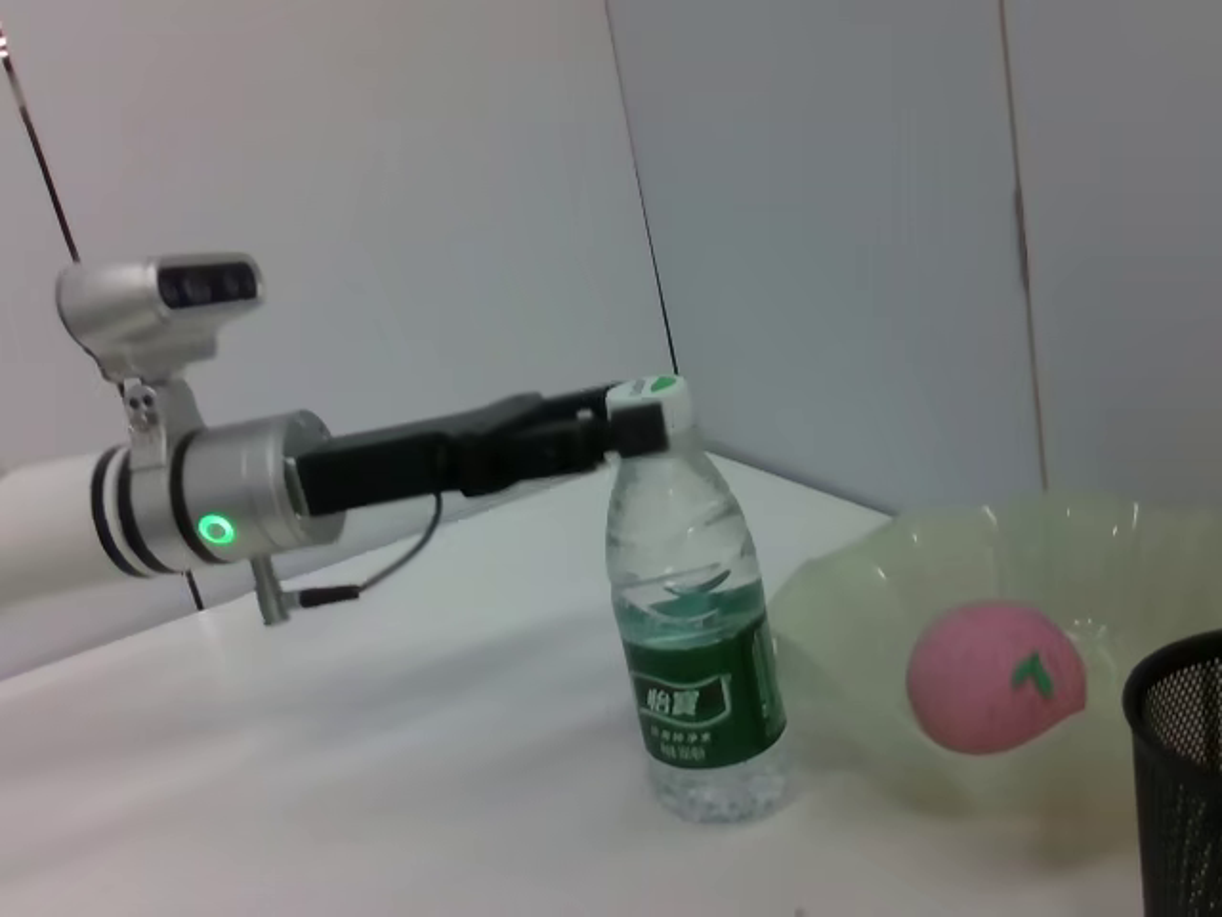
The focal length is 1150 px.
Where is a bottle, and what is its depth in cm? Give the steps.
Pixel: (695, 631)
Edge pixels: (645, 380), (733, 820)
Span in the image = √((733 − 645)² + (820 − 380)²) = 449 px
True span ≈ 18.0 cm
Distance = focal length × true span / span in the image = 1150 × 18.0 / 449 = 46.1 cm
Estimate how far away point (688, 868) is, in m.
0.444
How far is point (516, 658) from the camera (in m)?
0.640
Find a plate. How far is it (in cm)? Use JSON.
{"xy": [860, 595], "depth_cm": 54.2}
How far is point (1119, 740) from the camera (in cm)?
38.4
